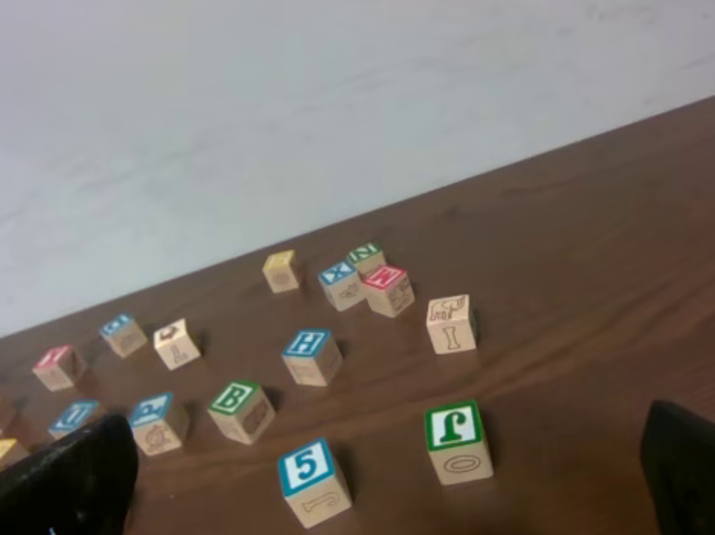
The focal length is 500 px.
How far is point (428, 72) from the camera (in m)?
0.56
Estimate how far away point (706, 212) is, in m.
0.41
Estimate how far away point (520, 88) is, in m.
0.58
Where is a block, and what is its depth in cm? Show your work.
Pixel: (313, 483)
Edge pixels: (296, 451), (329, 517)
Apparent span = sqrt((329 - 296)**2 + (517 - 451)**2) = 74 px
True span ~ 4.0 cm
Distance = focal length * true span / apparent span = 500 * 4.0 / 74 = 27.0 cm
